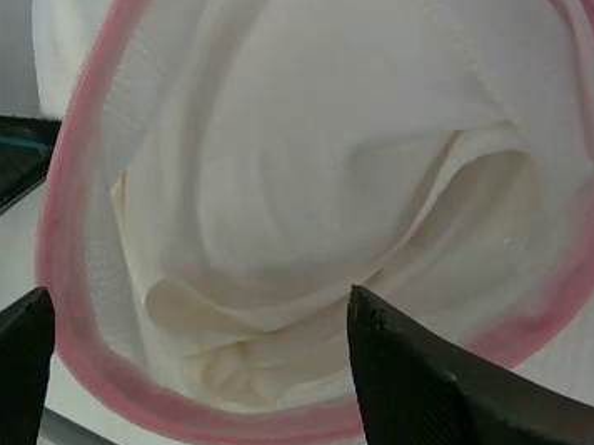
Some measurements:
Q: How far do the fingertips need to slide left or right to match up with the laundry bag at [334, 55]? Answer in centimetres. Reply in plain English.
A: Measured sideways from the fingers, the position of the laundry bag at [334, 55] is 4.1 cm to the right.
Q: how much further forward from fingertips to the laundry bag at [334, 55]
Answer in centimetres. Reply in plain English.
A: Along the gripper's pointing direction, the laundry bag at [334, 55] lies ahead of the fingertips by 8.3 cm.
